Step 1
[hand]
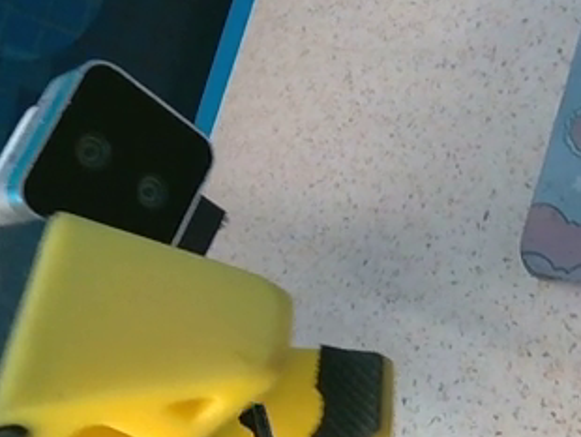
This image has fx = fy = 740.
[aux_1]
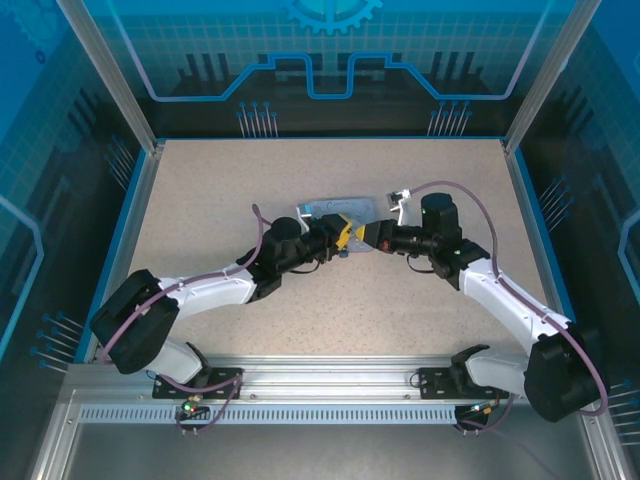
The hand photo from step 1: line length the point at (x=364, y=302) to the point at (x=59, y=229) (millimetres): 346
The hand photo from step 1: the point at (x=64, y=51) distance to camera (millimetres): 727
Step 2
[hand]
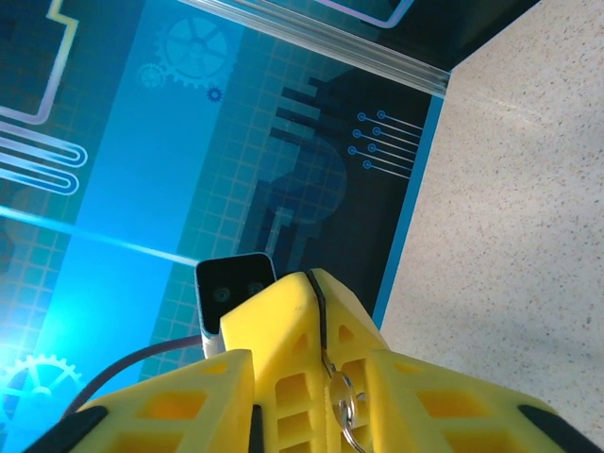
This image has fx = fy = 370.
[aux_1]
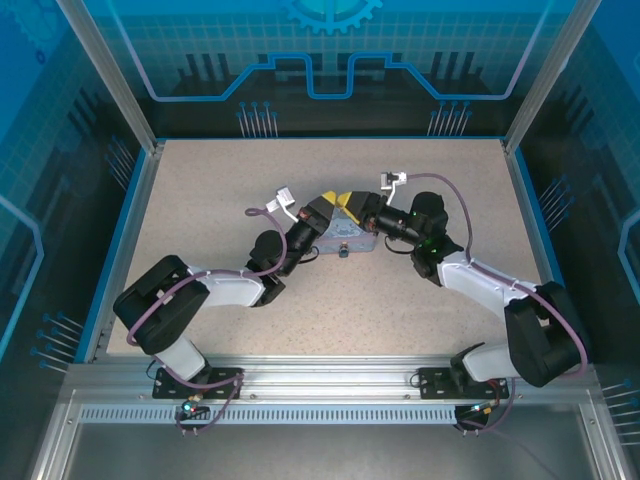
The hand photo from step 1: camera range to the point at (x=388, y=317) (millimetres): 414
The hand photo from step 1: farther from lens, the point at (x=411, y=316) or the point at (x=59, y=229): point at (x=411, y=316)
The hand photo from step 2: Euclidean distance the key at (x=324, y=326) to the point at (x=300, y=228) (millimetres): 644
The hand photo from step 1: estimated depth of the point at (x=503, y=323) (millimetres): 344
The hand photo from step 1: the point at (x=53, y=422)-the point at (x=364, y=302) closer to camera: point at (x=53, y=422)
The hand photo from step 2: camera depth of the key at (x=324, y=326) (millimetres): 104
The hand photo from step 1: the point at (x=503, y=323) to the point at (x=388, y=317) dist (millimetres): 83
